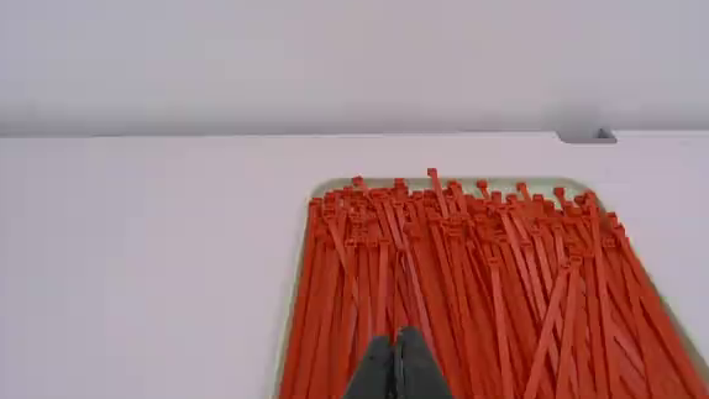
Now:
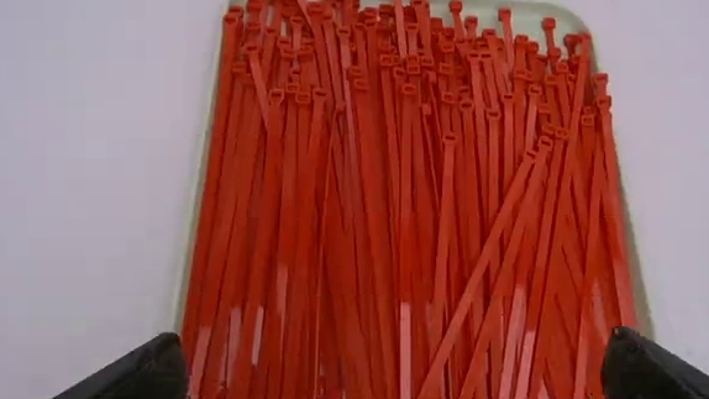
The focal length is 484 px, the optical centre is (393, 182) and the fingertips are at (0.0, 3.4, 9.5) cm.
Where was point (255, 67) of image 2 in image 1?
[333, 229]
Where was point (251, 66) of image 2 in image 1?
[330, 229]
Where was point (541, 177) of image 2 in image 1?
[579, 284]
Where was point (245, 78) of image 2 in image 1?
[325, 238]
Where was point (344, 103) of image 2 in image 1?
[404, 246]
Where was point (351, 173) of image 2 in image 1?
[414, 292]
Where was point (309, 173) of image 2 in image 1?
[380, 294]
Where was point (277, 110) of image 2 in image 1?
[352, 253]
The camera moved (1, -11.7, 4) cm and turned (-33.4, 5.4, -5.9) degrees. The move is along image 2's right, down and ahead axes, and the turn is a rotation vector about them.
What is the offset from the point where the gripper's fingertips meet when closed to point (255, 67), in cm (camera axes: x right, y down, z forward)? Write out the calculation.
Match in image 1: (333, 229)
Lens distortion: small
With the camera's turn undone = (333, 229) rotated by (33.4, -5.4, 5.9) degrees = (285, -86)
Disparity in y = -86 − 67 = -153 px
Pixels from centre = -86 − 182 = -268 px
Depth = (focal length × move down − pixels from centre × move ahead) ÷ disparity = (484 × (-11.7) − (-268) × 4) ÷ (-153) = (-5662.8 − (-1072)) ÷ (-153) = -4590.8 ÷ (-153) = 30.0 cm
Right of the camera = (x − centre x) × depth ÷ focal length = (255 − 393) × 30.0 ÷ 484 = -8.6 cm
Down from the camera = (y − centre y) × depth ÷ focal length = (67 − 182) × 30.0 ÷ 484 = -7.1 cm
From the fingertips = (right, down, depth) − fingertips = (-8.6, -7.1, 30.0) − (0.0, 3.4, 9.5) = (-8.6, -10.5, 20.5) cm
Is that point where the fingertips would close? no
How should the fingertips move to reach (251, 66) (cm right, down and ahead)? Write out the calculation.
Match in image 1: (330, 229)
Lens distortion: small
With the camera's turn undone = (330, 229) rotated by (33.4, -5.4, 5.9) degrees = (281, -87)
Disparity in y = -87 − 66 = -153 px
Pixels from centre = -87 − 182 = -269 px
Depth = (focal length × move down − pixels from centre × move ahead) ÷ disparity = (484 × (-11.7) − (-269) × 4) ÷ (-153) = (-5662.8 − (-1076)) ÷ (-153) = -4586.8 ÷ (-153) = 30.0 cm
Right of the camera = (x − centre x) × depth ÷ focal length = (251 − 393) × 30.0 ÷ 484 = -8.8 cm
Down from the camera = (y − centre y) × depth ÷ focal length = (66 − 182) × 30.0 ÷ 484 = -7.2 cm
From the fingertips = (right, down, depth) − fingertips = (-8.8, -7.2, 30.0) − (0.0, 3.4, 9.5) = (-8.8, -10.6, 20.5) cm
Is that point where the fingertips would close? no
